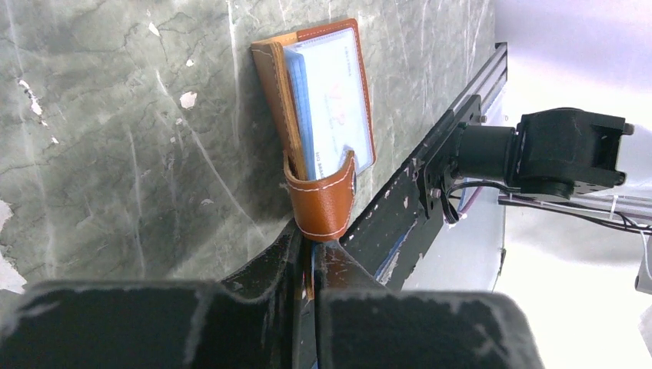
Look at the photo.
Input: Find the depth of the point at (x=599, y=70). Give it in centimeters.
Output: 51.4cm.
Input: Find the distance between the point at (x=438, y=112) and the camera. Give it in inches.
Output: 14.4in.
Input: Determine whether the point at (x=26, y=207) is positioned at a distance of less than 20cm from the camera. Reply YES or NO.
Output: YES.
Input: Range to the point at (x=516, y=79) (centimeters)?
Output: 59.3cm.
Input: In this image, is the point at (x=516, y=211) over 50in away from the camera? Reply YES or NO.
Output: NO.
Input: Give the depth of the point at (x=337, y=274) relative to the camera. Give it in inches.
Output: 3.4in.
